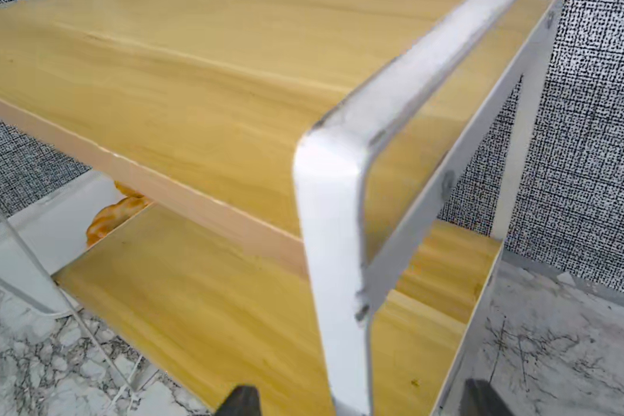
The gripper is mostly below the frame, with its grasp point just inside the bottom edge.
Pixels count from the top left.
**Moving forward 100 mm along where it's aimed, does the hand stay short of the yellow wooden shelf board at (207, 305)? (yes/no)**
Yes

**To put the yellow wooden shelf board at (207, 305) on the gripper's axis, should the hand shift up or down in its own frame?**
Down

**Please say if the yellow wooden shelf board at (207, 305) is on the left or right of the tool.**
left

